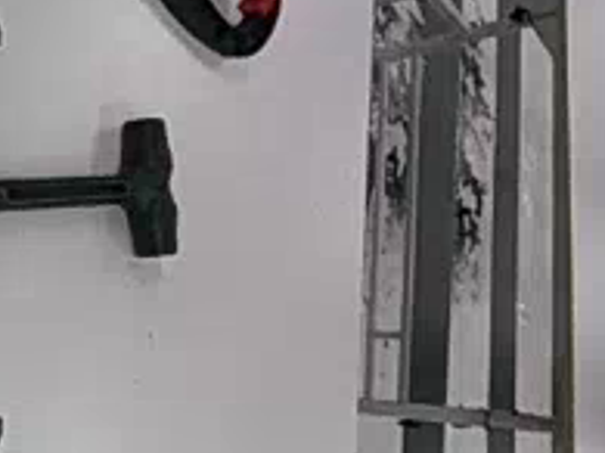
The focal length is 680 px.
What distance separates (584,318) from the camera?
3.658 ft

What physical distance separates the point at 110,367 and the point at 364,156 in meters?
0.298

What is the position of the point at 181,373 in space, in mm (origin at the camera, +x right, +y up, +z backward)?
(-68, -82, -372)

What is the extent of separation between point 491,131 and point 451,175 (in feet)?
1.721

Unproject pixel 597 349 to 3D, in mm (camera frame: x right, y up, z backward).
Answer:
(483, -203, -1158)

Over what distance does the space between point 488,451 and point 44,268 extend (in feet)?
8.960

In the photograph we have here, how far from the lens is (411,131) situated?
2.031 metres

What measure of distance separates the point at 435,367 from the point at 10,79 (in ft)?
7.449

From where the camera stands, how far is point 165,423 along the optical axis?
1.177 ft

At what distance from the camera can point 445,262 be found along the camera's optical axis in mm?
2544

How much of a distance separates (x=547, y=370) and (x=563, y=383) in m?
2.568

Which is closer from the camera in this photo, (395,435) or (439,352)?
(395,435)

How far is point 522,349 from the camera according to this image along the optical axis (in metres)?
3.181

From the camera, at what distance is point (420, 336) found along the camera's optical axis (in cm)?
232.4

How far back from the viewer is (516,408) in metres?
3.042

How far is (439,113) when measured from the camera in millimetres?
2589

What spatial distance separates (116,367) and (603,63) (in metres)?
1.299

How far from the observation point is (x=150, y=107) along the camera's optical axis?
366 mm

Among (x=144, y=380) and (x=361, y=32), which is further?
(x=361, y=32)

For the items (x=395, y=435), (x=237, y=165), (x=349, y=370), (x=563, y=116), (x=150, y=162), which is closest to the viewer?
(x=150, y=162)

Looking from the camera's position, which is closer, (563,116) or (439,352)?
(563,116)

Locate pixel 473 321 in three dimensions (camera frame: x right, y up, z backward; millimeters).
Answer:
(664, -374, -2725)

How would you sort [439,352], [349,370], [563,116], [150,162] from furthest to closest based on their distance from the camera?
[439,352] > [563,116] > [349,370] > [150,162]
